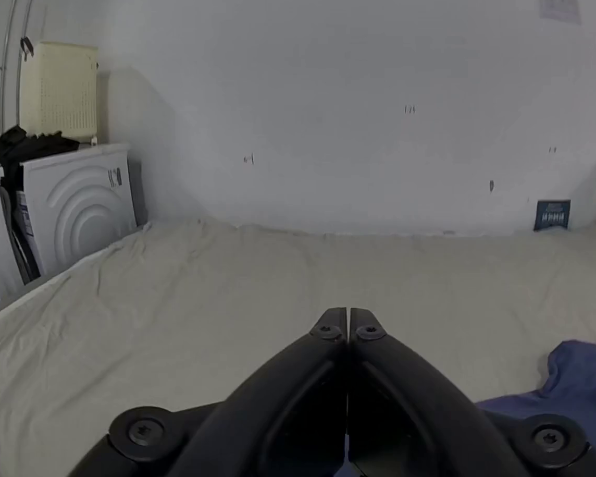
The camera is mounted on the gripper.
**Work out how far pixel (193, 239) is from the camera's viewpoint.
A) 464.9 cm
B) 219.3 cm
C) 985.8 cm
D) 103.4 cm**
D

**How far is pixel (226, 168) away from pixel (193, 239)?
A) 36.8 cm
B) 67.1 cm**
A

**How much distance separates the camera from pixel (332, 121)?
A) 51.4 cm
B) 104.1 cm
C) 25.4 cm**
B

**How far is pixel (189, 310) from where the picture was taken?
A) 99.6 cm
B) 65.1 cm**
B

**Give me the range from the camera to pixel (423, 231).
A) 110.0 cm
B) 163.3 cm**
A

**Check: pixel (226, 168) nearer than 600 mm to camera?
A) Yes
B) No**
B

